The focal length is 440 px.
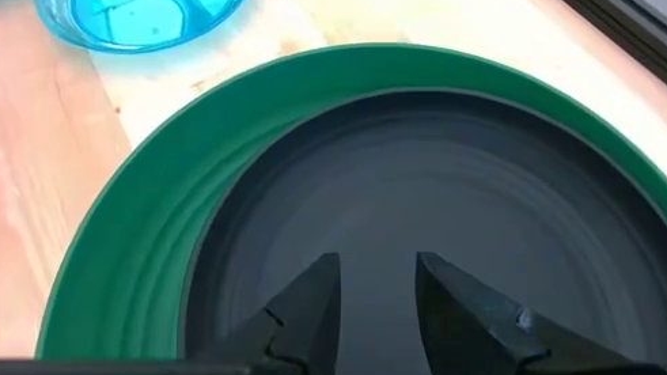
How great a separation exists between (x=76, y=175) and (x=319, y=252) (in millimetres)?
160

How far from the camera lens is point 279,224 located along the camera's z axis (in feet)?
0.59

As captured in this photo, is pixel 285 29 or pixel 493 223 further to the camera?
pixel 285 29

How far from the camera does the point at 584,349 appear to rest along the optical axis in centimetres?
6.1

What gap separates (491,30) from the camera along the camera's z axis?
0.29 meters

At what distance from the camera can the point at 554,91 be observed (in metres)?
0.19

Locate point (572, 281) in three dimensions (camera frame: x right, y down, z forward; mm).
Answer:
(96, 38, 175)

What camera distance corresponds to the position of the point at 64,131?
26.4 cm

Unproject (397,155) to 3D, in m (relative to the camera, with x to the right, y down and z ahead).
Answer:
(0.028, -0.014, 0.195)

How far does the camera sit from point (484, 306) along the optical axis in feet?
0.25

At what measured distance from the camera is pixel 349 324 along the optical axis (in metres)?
0.17

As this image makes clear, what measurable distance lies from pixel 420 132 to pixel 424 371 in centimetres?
9.9

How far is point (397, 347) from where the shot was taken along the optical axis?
0.17 meters

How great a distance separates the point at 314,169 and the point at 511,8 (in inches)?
8.22

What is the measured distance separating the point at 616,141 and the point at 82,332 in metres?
0.22

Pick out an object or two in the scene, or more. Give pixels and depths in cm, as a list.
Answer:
- black plate (440, 205): 18.9 cm

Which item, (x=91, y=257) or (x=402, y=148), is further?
(x=402, y=148)

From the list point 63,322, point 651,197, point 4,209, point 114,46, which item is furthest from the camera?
point 114,46
